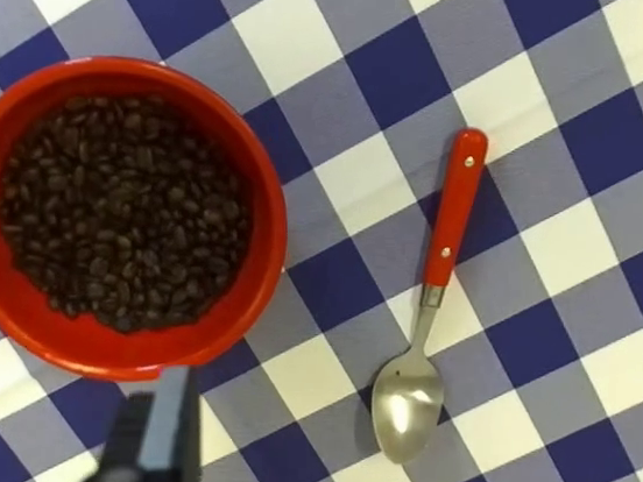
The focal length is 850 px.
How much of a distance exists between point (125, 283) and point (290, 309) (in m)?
0.096

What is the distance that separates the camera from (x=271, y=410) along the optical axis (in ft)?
1.689

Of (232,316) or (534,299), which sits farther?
(534,299)

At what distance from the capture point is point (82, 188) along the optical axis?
448 millimetres

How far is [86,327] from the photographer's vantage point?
1.516ft

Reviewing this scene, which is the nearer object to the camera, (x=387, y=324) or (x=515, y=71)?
(x=515, y=71)

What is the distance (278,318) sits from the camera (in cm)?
49.6

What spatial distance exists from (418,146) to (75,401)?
0.253 metres

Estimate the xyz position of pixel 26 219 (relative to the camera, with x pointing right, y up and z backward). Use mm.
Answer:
(-155, 11, -441)

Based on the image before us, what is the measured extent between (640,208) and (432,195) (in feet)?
0.372

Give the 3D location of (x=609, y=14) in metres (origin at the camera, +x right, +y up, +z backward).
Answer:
(0.144, 0.113, -0.449)

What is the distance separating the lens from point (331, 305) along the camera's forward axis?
0.495 metres

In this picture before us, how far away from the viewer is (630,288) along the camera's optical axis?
0.495m

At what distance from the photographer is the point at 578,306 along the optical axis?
1.634ft

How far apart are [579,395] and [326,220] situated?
0.187 m

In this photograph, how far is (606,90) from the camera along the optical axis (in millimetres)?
461

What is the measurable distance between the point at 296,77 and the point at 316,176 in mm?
54

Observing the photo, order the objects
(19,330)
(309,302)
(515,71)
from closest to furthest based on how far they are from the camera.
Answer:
(19,330)
(515,71)
(309,302)

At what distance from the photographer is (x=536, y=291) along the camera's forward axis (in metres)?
0.495

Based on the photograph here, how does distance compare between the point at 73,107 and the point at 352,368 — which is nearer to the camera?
the point at 73,107

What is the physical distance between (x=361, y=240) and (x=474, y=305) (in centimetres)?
7.7

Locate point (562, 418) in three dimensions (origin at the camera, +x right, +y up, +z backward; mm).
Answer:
(145, -108, -520)

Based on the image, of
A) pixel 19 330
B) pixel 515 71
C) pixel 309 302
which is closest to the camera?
pixel 19 330
